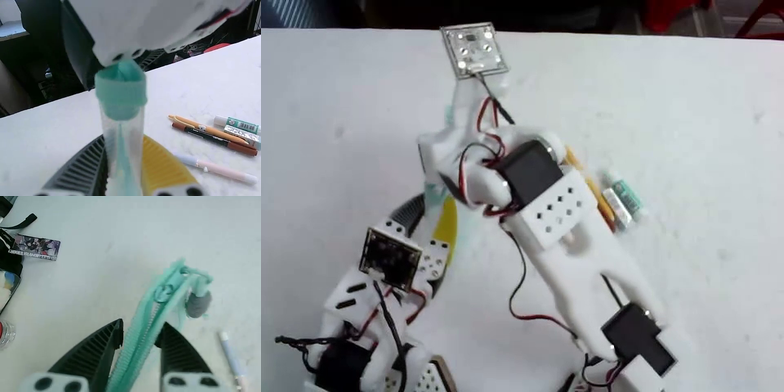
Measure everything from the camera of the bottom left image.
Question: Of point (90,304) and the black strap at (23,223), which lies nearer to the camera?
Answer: Point (90,304), I think.

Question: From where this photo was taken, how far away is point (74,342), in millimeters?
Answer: Around 343 mm.

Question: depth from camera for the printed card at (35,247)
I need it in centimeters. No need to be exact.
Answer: I'd say 42 cm.

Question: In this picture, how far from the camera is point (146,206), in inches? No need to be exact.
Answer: It's 15 in away.

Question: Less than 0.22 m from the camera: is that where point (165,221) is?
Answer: Nope.

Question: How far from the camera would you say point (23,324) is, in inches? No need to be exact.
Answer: Point (23,324) sits about 15 in away.

